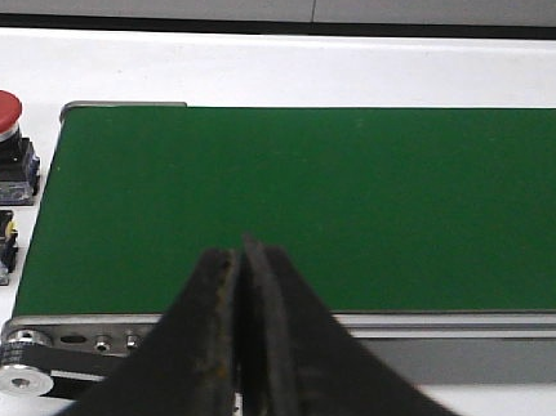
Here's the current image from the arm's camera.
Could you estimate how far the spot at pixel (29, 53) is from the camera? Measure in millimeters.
~530mm.

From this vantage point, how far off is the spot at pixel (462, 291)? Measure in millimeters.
~322mm.

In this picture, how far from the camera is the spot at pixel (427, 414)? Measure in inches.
~2.7in.

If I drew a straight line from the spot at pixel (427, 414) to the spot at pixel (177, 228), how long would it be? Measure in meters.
~0.274m.

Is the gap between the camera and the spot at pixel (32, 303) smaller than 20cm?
No.

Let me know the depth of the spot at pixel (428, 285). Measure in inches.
~12.7in.

